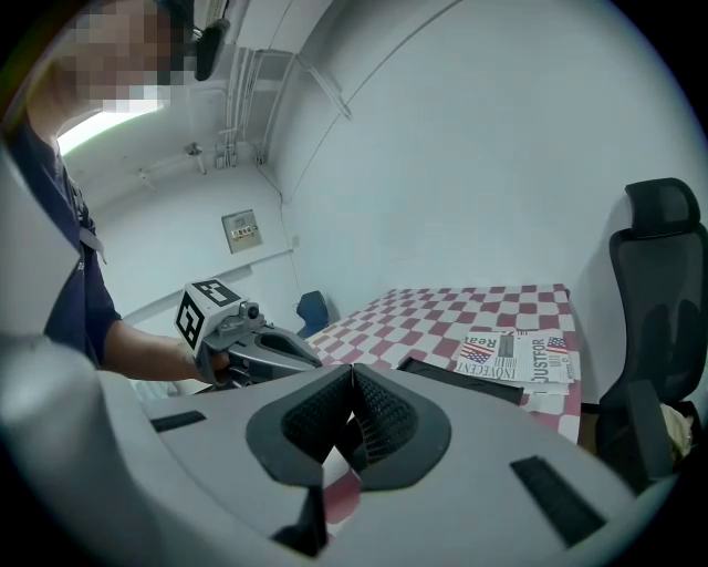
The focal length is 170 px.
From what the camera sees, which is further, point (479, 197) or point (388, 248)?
point (388, 248)

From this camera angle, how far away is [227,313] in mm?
171

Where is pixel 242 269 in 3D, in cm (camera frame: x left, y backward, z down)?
(154.1, -206.5, -15.1)

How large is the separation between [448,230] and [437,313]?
41.9 cm

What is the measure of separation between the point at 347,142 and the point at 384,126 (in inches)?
13.40

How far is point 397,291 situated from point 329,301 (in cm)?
122.8

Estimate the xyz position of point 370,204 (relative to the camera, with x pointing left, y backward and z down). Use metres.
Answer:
(-0.109, -1.077, -0.520)

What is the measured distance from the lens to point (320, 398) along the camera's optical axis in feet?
0.25

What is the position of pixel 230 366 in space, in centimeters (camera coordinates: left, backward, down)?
(15.0, -16.3, 10.4)

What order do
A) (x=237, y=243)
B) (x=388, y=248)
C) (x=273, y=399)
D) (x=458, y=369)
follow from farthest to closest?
(x=237, y=243)
(x=388, y=248)
(x=458, y=369)
(x=273, y=399)

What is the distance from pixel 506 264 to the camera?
1.915ft

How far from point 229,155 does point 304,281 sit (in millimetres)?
2200

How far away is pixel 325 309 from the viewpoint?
2.03 metres

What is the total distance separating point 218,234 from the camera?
1.86m

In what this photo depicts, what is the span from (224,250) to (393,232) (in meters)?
2.19

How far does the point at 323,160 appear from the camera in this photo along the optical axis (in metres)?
1.26

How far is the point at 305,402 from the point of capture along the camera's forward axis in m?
0.07

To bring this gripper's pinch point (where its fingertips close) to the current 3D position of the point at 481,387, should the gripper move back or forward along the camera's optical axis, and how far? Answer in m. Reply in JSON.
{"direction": "forward", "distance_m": 0.112}

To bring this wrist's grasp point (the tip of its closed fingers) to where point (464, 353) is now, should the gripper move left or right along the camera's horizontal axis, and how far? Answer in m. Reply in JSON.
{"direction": "right", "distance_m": 0.278}

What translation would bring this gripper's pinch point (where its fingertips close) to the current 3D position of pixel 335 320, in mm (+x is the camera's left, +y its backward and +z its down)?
(239, -2098, 486)

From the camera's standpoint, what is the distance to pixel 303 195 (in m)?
1.73

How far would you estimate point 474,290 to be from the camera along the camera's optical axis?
0.70 m

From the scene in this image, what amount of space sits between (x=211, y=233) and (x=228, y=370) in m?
2.52

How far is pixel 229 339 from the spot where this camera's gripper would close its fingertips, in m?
0.14

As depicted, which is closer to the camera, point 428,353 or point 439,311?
point 428,353

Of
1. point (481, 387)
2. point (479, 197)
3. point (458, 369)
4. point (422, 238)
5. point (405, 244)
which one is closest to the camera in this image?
point (481, 387)
